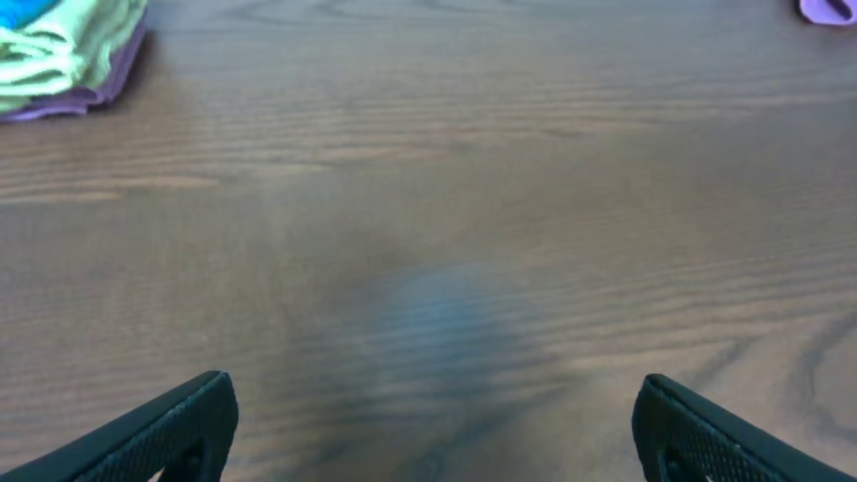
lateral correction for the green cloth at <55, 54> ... left
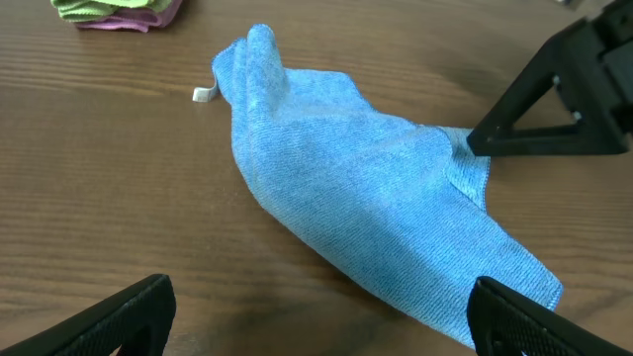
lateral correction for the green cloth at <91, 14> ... left
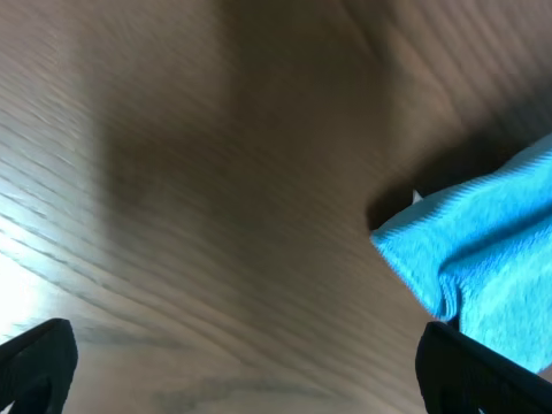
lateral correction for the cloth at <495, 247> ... right
